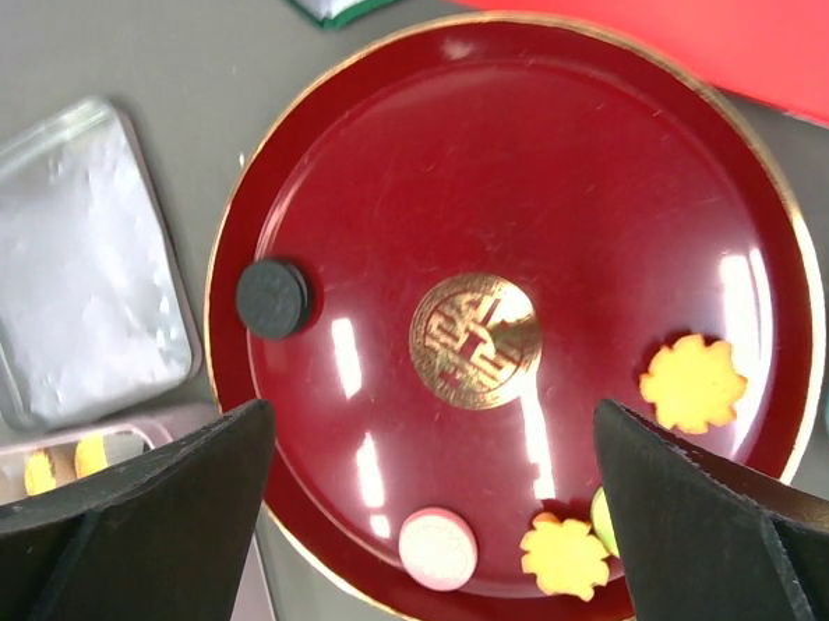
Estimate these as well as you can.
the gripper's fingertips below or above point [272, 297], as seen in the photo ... below
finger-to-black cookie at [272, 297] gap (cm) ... 18.4
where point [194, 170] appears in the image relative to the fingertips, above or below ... above
